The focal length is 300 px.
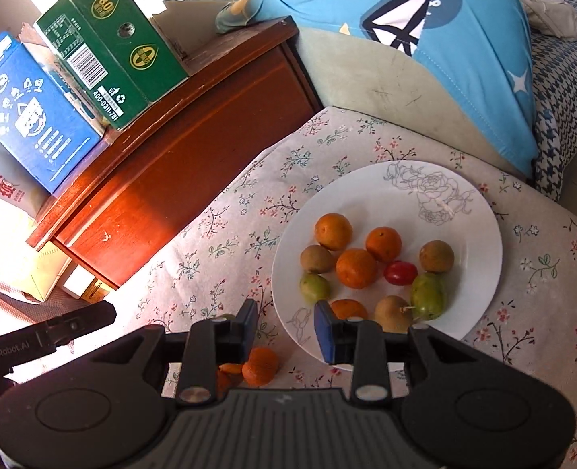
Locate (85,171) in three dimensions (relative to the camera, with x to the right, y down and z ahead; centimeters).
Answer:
(-25.5, -8.0, 31.0)

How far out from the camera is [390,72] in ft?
0.891

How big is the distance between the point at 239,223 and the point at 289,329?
0.578 feet

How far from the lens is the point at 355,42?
10.82 inches

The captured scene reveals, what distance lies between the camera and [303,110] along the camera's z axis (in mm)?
438

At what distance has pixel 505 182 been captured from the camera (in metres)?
0.216

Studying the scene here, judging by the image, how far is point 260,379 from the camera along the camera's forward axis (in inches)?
8.46

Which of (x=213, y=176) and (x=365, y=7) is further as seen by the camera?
(x=213, y=176)

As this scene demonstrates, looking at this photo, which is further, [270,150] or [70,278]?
[70,278]

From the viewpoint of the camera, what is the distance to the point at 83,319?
0.163 metres

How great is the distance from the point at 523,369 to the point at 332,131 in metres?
0.352

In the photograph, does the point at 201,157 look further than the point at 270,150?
No

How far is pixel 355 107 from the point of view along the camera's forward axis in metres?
0.384

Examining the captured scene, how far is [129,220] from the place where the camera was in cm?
38.9

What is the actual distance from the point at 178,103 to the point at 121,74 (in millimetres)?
84

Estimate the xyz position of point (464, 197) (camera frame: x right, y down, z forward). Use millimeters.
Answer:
(151, -32, 225)

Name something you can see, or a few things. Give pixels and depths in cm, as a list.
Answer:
- small orange (261, 366): 21.7 cm
- blue cushion (468, 58): 17.4 cm
- white plate (468, 214): 21.7 cm

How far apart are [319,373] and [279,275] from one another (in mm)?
99
